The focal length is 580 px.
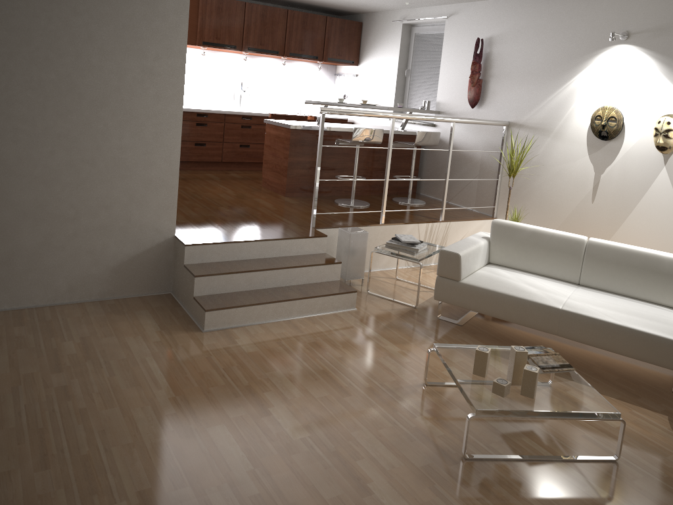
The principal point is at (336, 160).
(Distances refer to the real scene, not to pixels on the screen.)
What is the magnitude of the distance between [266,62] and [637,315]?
607 cm

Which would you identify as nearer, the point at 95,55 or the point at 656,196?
the point at 95,55

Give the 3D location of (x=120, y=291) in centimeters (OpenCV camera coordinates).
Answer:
(-158, 96, 421)

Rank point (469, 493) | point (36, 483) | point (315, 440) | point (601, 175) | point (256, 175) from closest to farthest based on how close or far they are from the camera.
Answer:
point (36, 483), point (469, 493), point (315, 440), point (601, 175), point (256, 175)

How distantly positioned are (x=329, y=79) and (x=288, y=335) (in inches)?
225

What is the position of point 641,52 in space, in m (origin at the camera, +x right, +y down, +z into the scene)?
(2.60, -0.92, 4.91)

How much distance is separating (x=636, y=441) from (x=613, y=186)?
8.54ft

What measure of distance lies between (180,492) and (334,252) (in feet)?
9.71

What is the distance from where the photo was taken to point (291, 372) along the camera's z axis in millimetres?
3365

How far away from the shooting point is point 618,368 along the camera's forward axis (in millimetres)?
3836

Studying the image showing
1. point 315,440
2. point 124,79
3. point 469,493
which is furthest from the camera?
point 124,79

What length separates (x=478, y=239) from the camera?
15.1ft

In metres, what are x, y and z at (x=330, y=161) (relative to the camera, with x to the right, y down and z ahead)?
(-0.06, 0.01, 6.52)

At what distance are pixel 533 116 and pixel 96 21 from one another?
4152 millimetres

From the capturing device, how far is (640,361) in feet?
13.0

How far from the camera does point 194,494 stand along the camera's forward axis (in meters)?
2.31

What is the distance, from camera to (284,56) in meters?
7.87

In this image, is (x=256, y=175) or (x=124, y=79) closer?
(x=124, y=79)

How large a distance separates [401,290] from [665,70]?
2851mm

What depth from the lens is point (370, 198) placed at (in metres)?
6.69

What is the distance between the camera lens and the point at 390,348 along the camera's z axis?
3.81 m

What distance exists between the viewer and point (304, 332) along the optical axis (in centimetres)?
393

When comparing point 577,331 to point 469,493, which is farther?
point 577,331
